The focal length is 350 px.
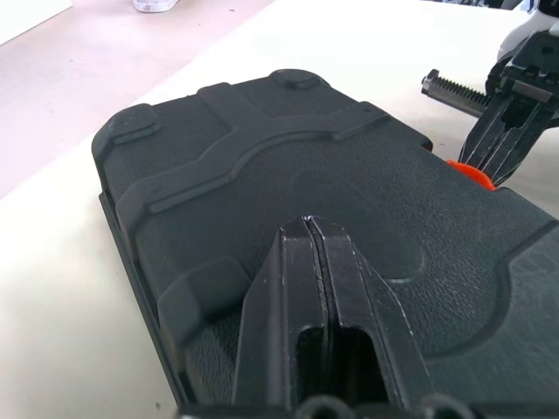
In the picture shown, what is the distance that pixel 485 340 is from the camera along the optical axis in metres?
0.095

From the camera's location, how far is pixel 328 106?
188mm

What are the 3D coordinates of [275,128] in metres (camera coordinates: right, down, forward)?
(-0.001, -0.041, 0.170)

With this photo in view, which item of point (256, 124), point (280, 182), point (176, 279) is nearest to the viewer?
point (176, 279)

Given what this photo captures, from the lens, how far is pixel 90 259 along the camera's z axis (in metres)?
0.171

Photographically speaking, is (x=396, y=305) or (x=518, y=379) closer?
(x=396, y=305)

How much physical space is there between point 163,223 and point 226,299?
44 mm

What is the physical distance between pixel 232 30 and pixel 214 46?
62mm

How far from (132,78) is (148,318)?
267 millimetres

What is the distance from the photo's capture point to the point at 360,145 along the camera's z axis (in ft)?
0.541

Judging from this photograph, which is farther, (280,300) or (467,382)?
(467,382)

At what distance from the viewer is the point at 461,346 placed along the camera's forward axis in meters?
0.094

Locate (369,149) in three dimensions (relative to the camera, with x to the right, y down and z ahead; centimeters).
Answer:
(4.4, -3.0, 16.3)

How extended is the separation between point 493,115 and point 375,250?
0.433 feet

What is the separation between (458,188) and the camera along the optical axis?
14.1cm

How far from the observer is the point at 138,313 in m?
0.150

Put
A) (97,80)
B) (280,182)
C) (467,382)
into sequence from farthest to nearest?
(97,80) > (280,182) > (467,382)

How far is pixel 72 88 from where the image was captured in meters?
0.308

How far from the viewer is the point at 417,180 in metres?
0.146

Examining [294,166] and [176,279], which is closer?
[176,279]

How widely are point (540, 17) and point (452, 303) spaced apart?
0.178 m

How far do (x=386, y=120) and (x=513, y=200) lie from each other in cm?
7.3

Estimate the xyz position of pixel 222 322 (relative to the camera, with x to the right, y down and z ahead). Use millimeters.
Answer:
(-16, 33, 102)
